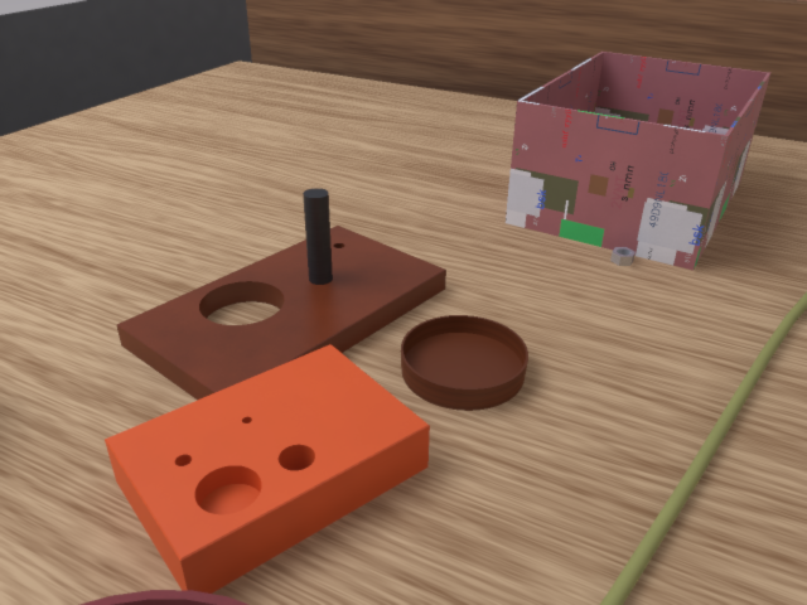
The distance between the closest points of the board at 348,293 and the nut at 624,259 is 113 millimeters.
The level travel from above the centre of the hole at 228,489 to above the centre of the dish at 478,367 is 137 millimeters.
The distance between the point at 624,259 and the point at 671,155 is 68 millimeters.
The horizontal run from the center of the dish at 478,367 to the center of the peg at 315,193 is 101 millimeters.
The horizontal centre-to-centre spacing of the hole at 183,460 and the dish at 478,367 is 142 millimeters.
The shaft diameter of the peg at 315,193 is 13 millimeters.
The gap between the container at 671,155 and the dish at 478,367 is 138 millimeters.
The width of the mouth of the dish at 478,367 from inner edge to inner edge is 60 millimeters.
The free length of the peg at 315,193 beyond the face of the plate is 52 millimeters.
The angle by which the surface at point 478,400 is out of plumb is 3°.
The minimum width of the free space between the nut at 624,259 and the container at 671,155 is 5 millimeters.
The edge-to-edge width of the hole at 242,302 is 45 millimeters.
